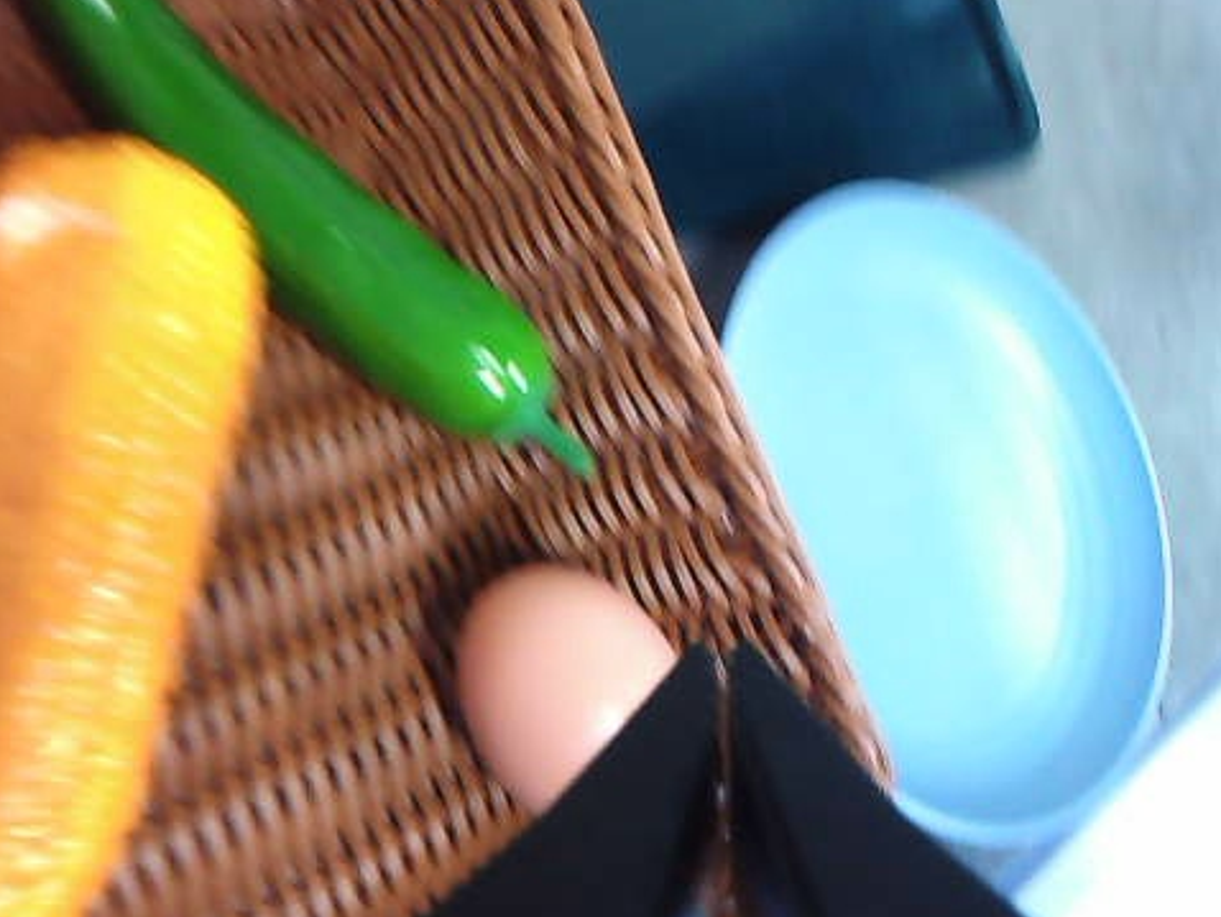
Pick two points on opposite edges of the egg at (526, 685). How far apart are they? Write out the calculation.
Physical size: about 4.2 cm
Edges: (475, 743), (613, 589)
Size in pixels = sqrt((613 - 475)^2 + (743 - 589)^2) = 207 px
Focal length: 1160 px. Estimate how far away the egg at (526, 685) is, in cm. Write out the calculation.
Depth = focal length * physical size / size in pixels = 1160 * 4.2 / 207 = 23.5 cm
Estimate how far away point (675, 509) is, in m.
0.265
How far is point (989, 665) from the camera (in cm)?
38.3
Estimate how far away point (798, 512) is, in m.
0.349
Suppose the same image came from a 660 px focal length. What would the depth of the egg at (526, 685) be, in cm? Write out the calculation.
Depth = focal length * physical size / size in pixels = 660 * 4.2 / 207 = 13.4 cm
